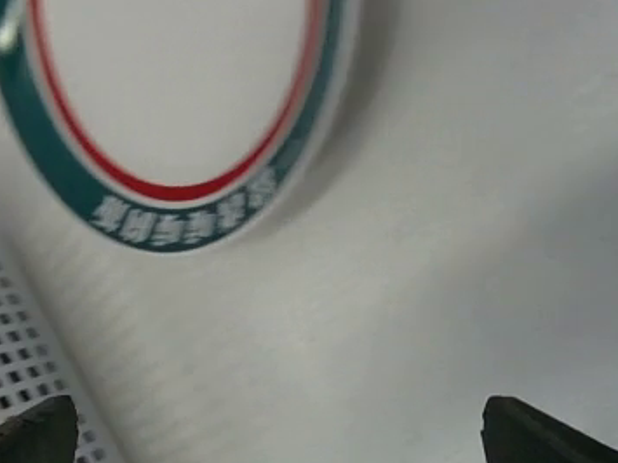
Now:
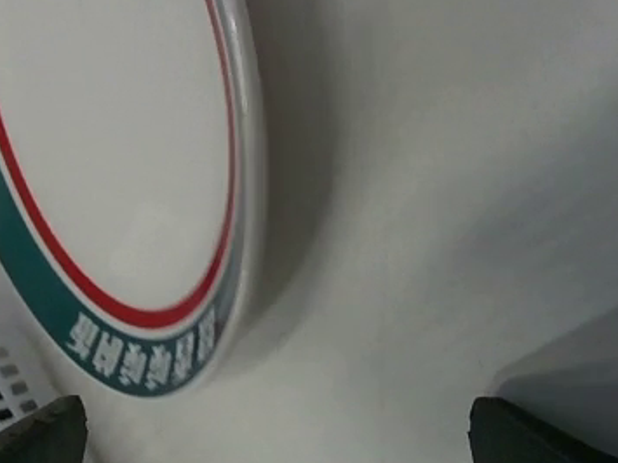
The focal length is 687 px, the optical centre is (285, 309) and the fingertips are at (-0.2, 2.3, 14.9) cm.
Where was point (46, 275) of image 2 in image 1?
[72, 168]
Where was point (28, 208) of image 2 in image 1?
[59, 108]
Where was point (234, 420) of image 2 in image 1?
[246, 280]
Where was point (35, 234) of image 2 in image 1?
[65, 133]
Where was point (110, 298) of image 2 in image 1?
[140, 181]
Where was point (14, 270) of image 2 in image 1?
[36, 161]
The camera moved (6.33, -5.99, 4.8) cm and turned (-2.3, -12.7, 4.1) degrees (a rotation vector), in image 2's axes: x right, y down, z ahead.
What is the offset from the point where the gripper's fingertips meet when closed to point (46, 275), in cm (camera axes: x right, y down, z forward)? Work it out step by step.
In image 1: (72, 168)
Lens distortion: small
Corrected for the turn = (72, 168) rotated by (2.3, 12.7, -4.1) degrees = (219, 156)
Shift in x = 219 - 46 = 173 px
Pixels from centre = 219 - 285 = -66 px
Depth = (focal length · move right - pixels from centre · move ahead) / shift = (687 · 6.33 - (-66) · 4.8) / 173 = (4348.71 - (-316.8)) / 173 = 4665.51 / 173 = 27.0 cm
Right of the camera = (x - centre x) · depth / focal length = (46 - 285) · 27.0 / 687 = -9.4 cm
Down from the camera = (y - centre y) · depth / focal length = (275 - 309) · 27.0 / 687 = -1.3 cm
Offset = (right, down, depth) - fingertips = (-9.4, -1.3, 27.0) - (-0.2, 2.3, 14.9) = (-9.2, -3.6, 12.1) cm
Between the fingers? no
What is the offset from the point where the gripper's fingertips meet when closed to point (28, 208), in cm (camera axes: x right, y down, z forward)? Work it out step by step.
In image 1: (59, 108)
Lens distortion: small
Corrected for the turn = (59, 108) rotated by (2.3, 12.7, -4.1) degrees = (203, 99)
Shift in x = 203 - 28 = 175 px
Pixels from centre = 203 - 285 = -82 px
Depth = (focal length · move right - pixels from centre · move ahead) / shift = (687 · 6.33 - (-82) · 4.8) / 175 = (4348.71 - (-393.6)) / 175 = 4742.31 / 175 = 27.1 cm
Right of the camera = (x - centre x) · depth / focal length = (28 - 285) · 27.1 / 687 = -10.1 cm
Down from the camera = (y - centre y) · depth / focal length = (208 - 309) · 27.1 / 687 = -4.0 cm
Offset = (right, down, depth) - fingertips = (-10.1, -4.0, 27.1) - (-0.2, 2.3, 14.9) = (-9.9, -6.3, 12.2) cm
Between the fingers? no
